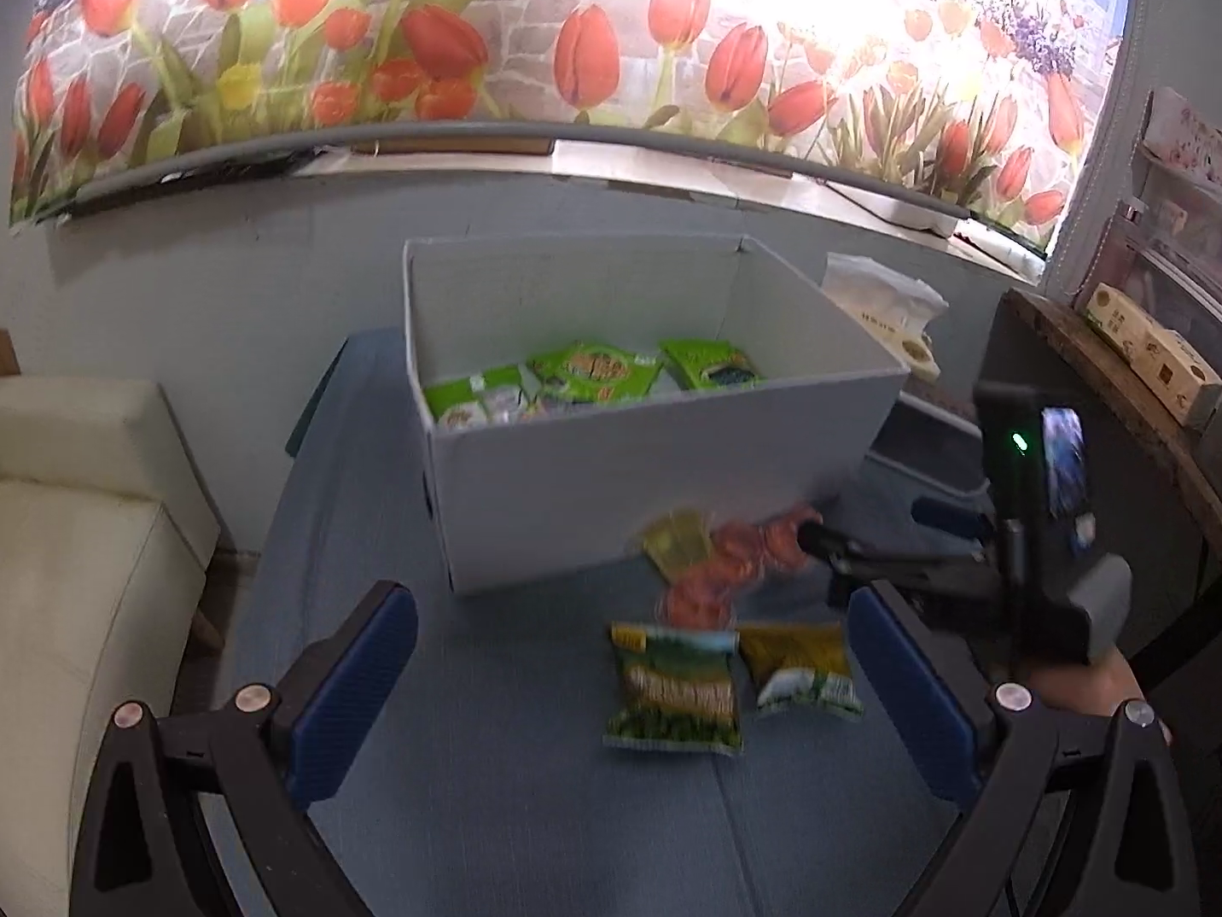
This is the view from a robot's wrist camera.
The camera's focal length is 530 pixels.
The green packet at pixel (674, 688) stays where it is. Does the yellow jelly cup at pixel (674, 539) need to move up or down in the image to get there?
down
For grasp planning: is the width of the yellow jelly cup at pixel (674, 539) less than 70 millimeters? Yes or no?
yes
The white box at pixel (646, 475) doesn't move. Which direction in the frame, up or down, does the yellow packet at pixel (802, 671) have to travel to reach it?
up
